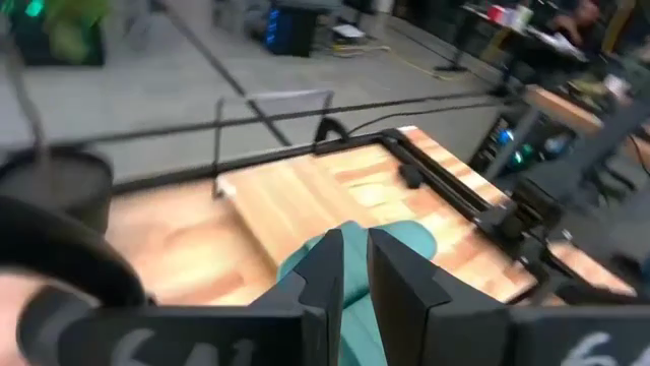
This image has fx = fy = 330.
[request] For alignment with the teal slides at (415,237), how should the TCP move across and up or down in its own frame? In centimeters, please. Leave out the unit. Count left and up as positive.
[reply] -12.3, -18.9
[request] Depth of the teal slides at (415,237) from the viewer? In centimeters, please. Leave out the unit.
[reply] 50.0
